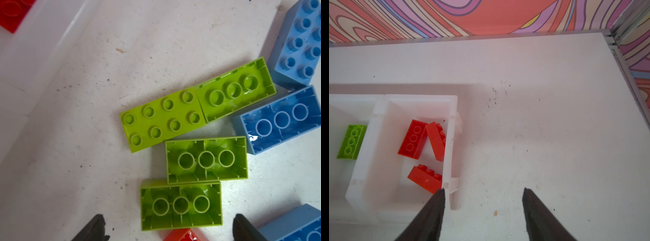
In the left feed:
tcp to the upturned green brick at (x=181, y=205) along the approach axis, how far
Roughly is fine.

37 mm

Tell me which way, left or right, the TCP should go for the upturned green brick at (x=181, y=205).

Right

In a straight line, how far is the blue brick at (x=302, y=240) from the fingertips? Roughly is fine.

124 mm

